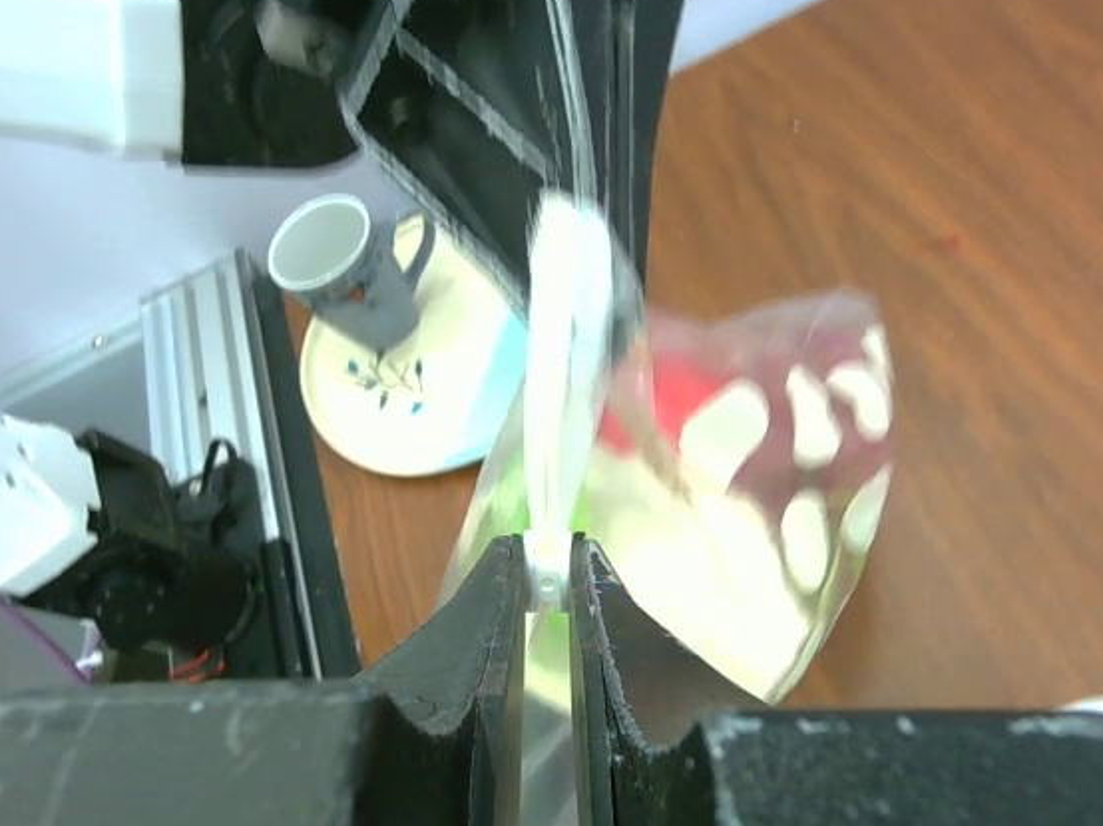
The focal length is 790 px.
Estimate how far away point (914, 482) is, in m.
0.40
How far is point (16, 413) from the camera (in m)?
0.64
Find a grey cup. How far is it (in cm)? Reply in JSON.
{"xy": [333, 259], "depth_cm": 47.4}
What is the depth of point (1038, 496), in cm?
37.8
